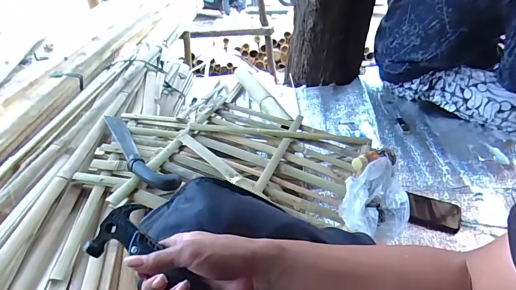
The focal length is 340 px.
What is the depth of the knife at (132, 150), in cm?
81.5
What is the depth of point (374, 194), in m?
0.70
